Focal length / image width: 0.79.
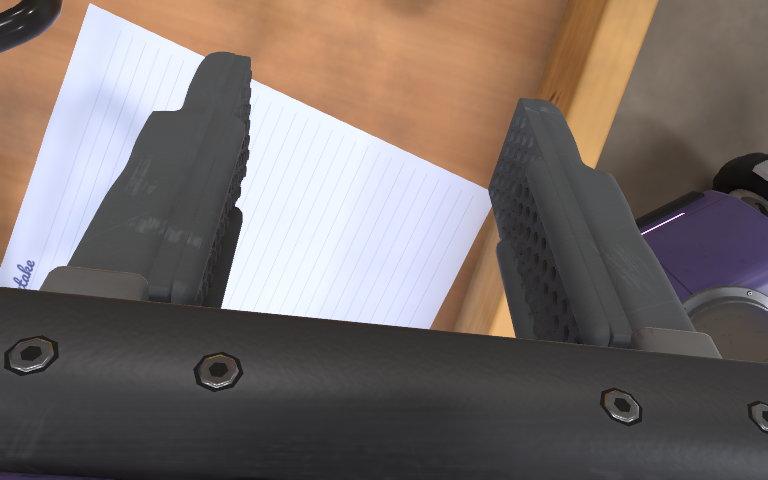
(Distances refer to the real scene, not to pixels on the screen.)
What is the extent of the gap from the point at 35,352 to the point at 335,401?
0.03 meters

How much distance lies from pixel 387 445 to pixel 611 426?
24 millimetres

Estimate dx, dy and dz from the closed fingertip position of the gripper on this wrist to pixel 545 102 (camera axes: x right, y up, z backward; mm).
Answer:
(39, 5, 7)

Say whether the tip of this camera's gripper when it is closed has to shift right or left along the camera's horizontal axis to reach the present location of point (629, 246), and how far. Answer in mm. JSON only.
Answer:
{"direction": "right", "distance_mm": 44}

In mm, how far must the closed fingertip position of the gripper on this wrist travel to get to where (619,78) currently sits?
142

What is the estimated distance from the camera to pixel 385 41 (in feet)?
1.01

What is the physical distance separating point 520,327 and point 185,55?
10.04 inches

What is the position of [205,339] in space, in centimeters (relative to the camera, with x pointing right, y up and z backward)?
(-1.9, -1.0, -6.4)

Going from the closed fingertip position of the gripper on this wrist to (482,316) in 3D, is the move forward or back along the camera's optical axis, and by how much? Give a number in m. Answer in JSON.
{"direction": "forward", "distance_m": 0.139}

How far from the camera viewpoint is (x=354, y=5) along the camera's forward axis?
306mm

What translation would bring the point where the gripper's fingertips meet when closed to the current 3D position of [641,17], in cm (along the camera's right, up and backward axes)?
(10.4, 6.1, -9.1)

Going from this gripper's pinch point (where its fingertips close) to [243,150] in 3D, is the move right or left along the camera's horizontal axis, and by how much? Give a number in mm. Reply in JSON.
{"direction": "left", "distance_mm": 32}

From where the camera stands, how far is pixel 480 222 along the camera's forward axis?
1.082 ft

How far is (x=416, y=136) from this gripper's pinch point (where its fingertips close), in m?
0.17

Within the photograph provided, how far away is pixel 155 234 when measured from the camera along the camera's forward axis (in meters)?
0.09

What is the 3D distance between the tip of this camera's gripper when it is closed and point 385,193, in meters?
0.17

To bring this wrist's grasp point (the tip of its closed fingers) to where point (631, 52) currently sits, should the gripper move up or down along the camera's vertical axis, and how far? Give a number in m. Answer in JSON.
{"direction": "up", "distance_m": 0.048}

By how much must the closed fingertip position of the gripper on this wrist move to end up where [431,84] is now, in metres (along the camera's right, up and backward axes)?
(0.026, 0.052, -0.163)

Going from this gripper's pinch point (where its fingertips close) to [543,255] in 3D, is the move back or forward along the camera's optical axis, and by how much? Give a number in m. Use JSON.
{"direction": "back", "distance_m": 0.031}

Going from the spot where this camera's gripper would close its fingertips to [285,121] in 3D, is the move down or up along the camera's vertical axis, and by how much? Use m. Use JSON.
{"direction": "up", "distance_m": 0.034}
